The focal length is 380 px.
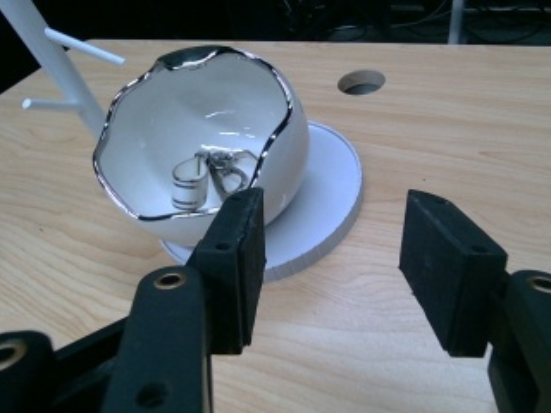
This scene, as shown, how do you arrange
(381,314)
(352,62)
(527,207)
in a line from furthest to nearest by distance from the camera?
(352,62), (527,207), (381,314)

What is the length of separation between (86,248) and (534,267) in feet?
1.078

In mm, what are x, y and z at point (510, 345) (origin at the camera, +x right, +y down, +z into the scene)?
(43, 25, 65)

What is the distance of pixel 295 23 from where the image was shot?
166.9 centimetres

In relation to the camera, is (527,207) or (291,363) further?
(527,207)

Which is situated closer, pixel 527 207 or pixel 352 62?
pixel 527 207

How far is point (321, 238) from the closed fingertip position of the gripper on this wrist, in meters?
0.138

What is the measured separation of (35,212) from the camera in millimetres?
375

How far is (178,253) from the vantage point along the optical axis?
273 mm

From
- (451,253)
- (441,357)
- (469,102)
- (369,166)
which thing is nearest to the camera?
(451,253)

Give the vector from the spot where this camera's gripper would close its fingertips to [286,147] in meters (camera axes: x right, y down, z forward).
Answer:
(-0.011, -0.040, 0.102)

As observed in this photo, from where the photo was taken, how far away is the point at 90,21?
1.139 metres

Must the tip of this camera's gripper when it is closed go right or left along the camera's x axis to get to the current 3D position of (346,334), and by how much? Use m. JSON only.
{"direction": "right", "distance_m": 0.024}

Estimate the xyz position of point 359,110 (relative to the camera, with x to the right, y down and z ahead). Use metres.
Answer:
(0.081, -0.092, 0.354)

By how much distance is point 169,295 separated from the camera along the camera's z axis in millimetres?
66

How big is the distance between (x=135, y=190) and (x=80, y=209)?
0.126 meters

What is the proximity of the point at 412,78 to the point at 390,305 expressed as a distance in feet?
0.823

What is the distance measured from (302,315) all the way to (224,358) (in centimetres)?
5.2

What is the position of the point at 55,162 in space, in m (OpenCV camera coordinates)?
(-0.239, -0.048, 0.428)

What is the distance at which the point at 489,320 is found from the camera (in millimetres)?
72

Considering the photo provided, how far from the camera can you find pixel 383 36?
168.5cm

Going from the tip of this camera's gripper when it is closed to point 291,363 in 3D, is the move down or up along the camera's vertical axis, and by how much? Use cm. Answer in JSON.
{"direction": "down", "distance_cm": 8.3}

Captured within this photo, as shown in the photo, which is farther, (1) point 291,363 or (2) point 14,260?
(2) point 14,260

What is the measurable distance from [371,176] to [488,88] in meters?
0.152

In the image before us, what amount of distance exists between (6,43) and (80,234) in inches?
30.34

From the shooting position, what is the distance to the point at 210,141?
11.88 inches

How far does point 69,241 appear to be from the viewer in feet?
1.091
